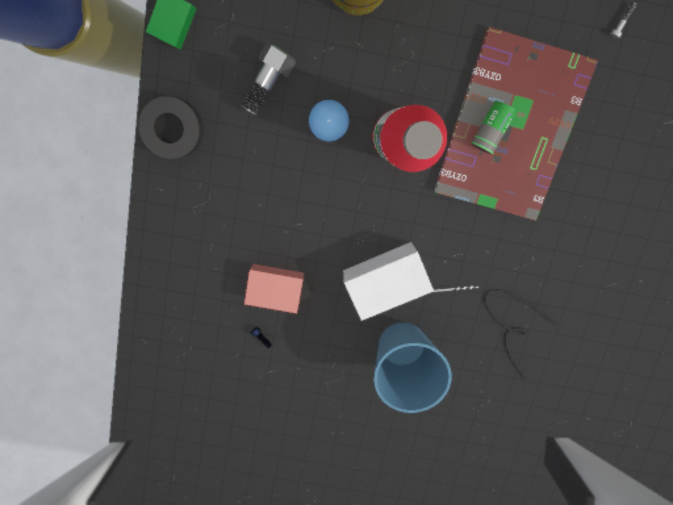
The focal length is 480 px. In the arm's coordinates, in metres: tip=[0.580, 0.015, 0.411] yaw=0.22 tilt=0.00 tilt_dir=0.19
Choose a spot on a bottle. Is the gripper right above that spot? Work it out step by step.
Bottle: pixel (412, 138)
Going straight down, the gripper lands at: (336, 198)
Gap right in the image ≈ 0.062 m
Gap up in the image ≈ 0.070 m
Image right, in the arm's axes = (cos(yaw), sin(yaw)) = (cos(0.22), sin(0.22)) = (0.976, 0.218)
Image up, in the arm's axes = (-sin(yaw), cos(yaw)) = (-0.218, 0.976)
Move = gap right × image right + gap up × image up = 0.062 × (0.976, 0.218) + 0.070 × (-0.218, 0.976) = (0.045, 0.082) m
Goal = tip + move = (0.580, 0.015) + (0.045, 0.082) = (0.625, 0.097) m
Distance to move = √(0.045² + 0.082²) = 0.094 m
Lined up (within 0.02 m)? 0.094 ≥ 0.02, so no
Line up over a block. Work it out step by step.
Block: pixel (274, 288)
Going straight down, the gripper lands at: (336, 198)
Gap right in the image ≈ -0.073 m
Gap up in the image ≈ -0.102 m
Image right, in the arm's axes = (cos(yaw), sin(yaw)) = (cos(0.22), sin(0.22)) = (0.976, 0.218)
Image up, in the arm's axes = (-sin(yaw), cos(yaw)) = (-0.218, 0.976)
Move = gap right × image right + gap up × image up = -0.073 × (0.976, 0.218) + (-0.102) × (-0.218, 0.976) = (-0.049, -0.115) m
Goal = tip + move = (0.580, 0.015) + (-0.049, -0.115) = (0.531, -0.100) m
Distance to move = √((-0.049)² + (-0.115)²) = 0.125 m
Lined up already (within 0.02 m)? 0.125 ≥ 0.02, so no
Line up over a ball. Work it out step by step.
Ball: pixel (329, 120)
Going straight down, the gripper lands at: (336, 198)
Gap right in the image ≈ -0.006 m
Gap up in the image ≈ 0.086 m
Image right, in the arm's axes = (cos(yaw), sin(yaw)) = (cos(0.22), sin(0.22)) = (0.976, 0.218)
Image up, in the arm's axes = (-sin(yaw), cos(yaw)) = (-0.218, 0.976)
Move = gap right × image right + gap up × image up = -0.006 × (0.976, 0.218) + 0.086 × (-0.218, 0.976) = (-0.025, 0.083) m
Goal = tip + move = (0.580, 0.015) + (-0.025, 0.083) = (0.555, 0.098) m
Distance to move = √((-0.025)² + 0.083²) = 0.087 m
Lined up already (within 0.02 m)? 0.087 ≥ 0.02, so no
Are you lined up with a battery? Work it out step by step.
Battery: pixel (493, 126)
Going straight down, the gripper lands at: (336, 198)
Gap right in the image ≈ 0.166 m
Gap up in the image ≈ 0.078 m
Image right, in the arm's axes = (cos(yaw), sin(yaw)) = (cos(0.22), sin(0.22)) = (0.976, 0.218)
Image up, in the arm's axes = (-sin(yaw), cos(yaw)) = (-0.218, 0.976)
Move = gap right × image right + gap up × image up = 0.166 × (0.976, 0.218) + 0.078 × (-0.218, 0.976) = (0.145, 0.112) m
Goal = tip + move = (0.580, 0.015) + (0.145, 0.112) = (0.725, 0.127) m
Distance to move = √(0.145² + 0.112²) = 0.183 m
Lined up (within 0.02 m)? 0.183 ≥ 0.02, so no
